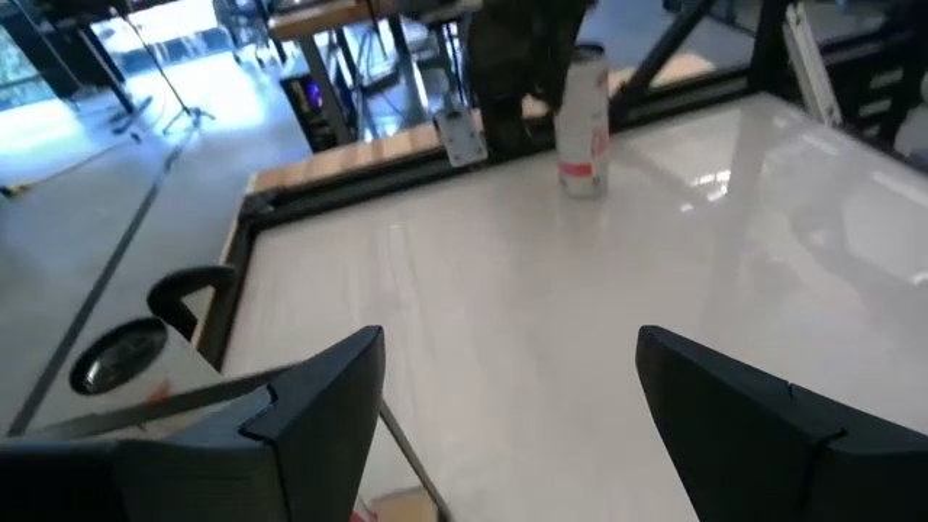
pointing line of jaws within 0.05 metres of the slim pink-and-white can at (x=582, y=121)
No.
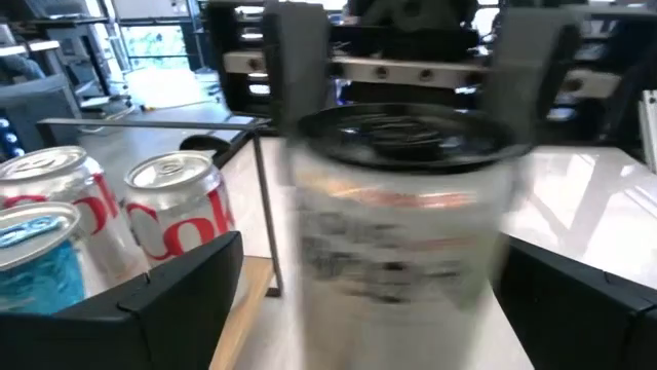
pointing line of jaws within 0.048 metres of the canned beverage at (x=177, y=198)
No.
